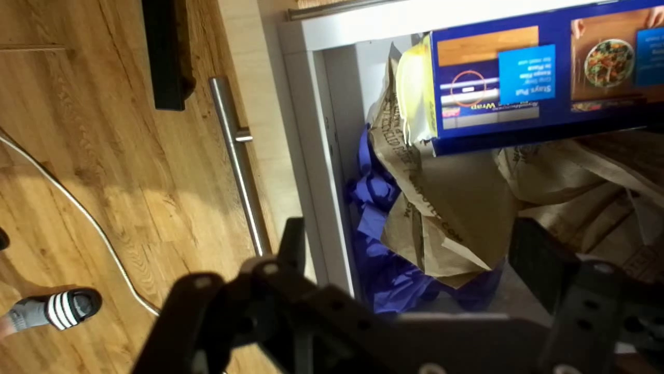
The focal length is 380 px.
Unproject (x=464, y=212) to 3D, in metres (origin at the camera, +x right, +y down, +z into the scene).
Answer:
(0.086, 0.017, 0.253)

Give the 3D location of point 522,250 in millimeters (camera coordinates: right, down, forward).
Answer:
(74, 25, 150)

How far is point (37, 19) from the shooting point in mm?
970

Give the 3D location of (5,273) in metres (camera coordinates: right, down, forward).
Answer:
(-1.106, 0.288, 1.283)

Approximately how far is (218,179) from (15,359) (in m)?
1.144

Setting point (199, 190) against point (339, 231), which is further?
point (199, 190)

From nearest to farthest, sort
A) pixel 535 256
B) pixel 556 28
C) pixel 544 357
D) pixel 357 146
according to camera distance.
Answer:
1. pixel 544 357
2. pixel 535 256
3. pixel 556 28
4. pixel 357 146

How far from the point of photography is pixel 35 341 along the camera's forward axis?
1388mm

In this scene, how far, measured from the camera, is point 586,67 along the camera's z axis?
0.200m

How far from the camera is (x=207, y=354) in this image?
0.093 m

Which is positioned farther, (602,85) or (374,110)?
(374,110)

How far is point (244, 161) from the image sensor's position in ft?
0.825

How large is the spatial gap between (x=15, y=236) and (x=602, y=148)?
5.120 ft

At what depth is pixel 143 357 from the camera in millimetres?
81

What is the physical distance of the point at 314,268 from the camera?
0.233 metres

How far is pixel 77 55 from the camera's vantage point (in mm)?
1000

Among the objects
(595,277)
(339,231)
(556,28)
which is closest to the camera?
(595,277)

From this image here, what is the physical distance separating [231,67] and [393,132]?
2.699 feet

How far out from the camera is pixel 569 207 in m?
0.246

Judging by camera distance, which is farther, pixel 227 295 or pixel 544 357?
pixel 227 295

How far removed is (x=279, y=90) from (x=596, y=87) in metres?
0.168

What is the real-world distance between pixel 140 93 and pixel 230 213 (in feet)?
1.330

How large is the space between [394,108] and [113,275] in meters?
1.301
